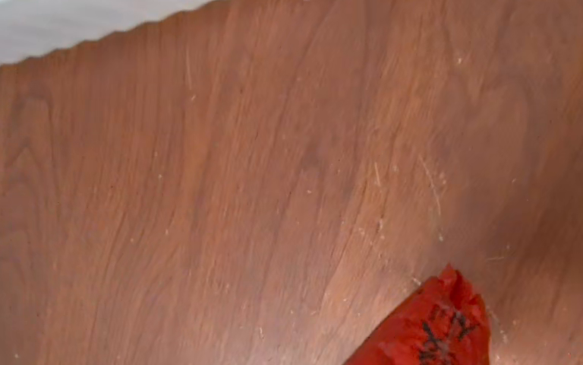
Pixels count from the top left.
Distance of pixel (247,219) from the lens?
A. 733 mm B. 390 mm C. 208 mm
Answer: C
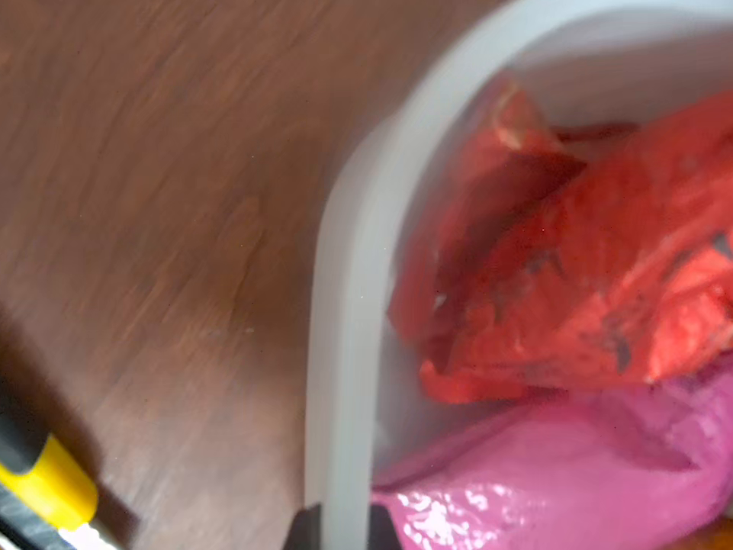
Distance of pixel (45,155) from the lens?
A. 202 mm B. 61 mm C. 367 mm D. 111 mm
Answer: D
